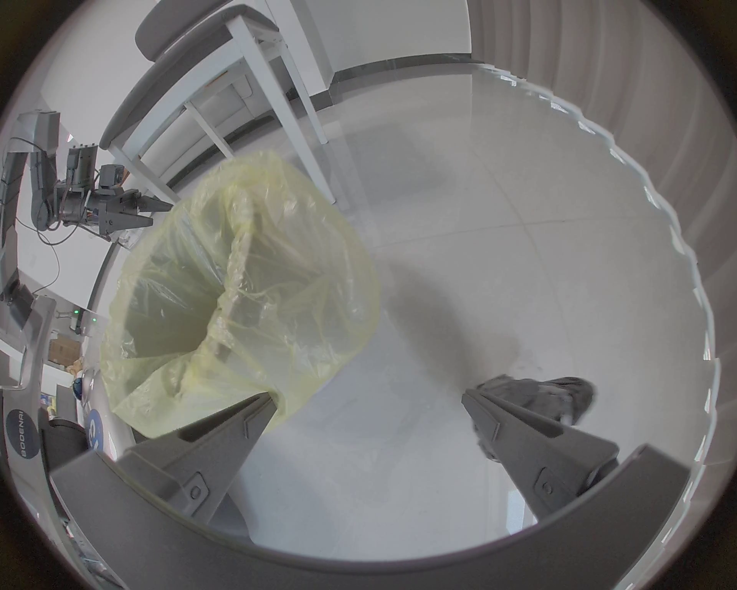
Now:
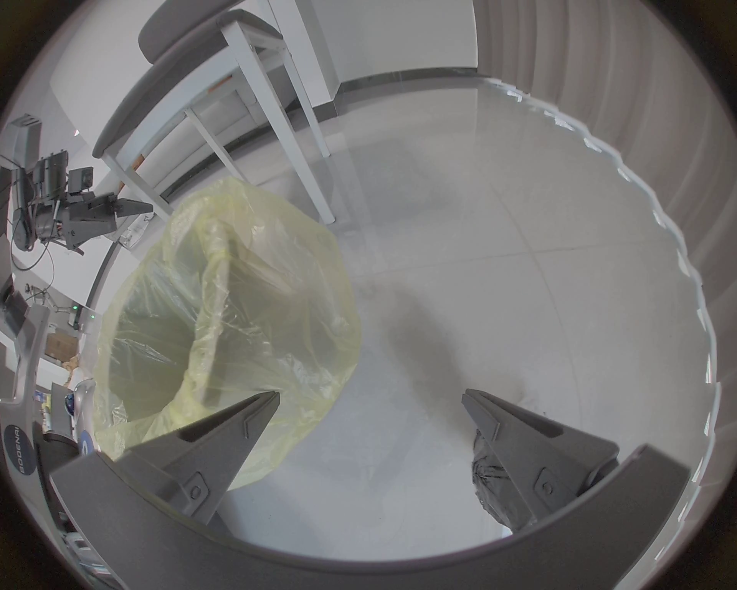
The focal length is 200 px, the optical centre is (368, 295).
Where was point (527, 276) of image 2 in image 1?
[519, 247]
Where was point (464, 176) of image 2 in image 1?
[457, 157]
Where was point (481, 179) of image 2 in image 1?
[474, 160]
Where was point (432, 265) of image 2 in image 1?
[427, 238]
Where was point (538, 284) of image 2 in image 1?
[530, 254]
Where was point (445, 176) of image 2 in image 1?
[440, 158]
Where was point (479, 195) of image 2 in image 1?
[472, 174]
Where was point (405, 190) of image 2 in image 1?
[401, 172]
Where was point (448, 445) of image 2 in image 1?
[448, 405]
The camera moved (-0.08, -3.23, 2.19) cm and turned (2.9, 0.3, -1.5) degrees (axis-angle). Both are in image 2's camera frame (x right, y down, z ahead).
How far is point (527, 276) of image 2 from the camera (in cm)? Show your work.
In image 1: (519, 247)
Lens distortion: too large to triangulate
Estimated depth: about 28.6 cm
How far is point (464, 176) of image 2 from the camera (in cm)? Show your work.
In image 1: (457, 157)
Lens distortion: too large to triangulate
Estimated depth: about 42.4 cm
